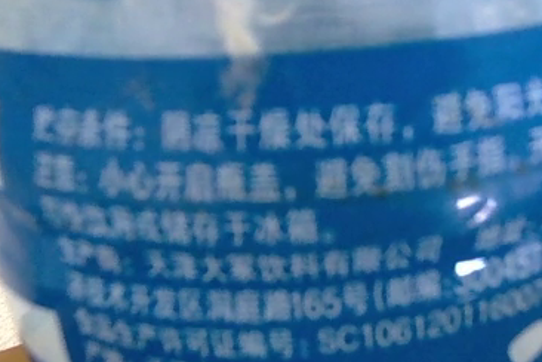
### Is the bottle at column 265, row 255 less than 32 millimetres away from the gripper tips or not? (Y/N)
N.

